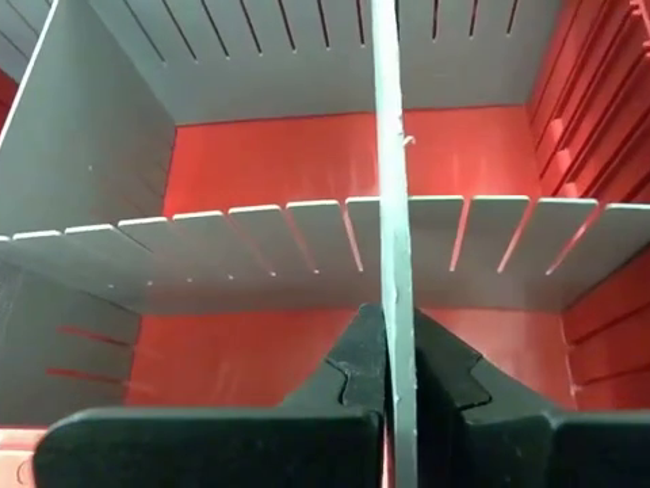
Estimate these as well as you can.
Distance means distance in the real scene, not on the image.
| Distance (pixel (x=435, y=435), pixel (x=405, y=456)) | 0.6 cm |
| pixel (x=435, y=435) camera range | 6.8 cm |
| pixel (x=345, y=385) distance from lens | 6.4 cm |
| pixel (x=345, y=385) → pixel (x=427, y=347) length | 2.0 cm |
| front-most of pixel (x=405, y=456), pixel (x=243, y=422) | pixel (x=243, y=422) |
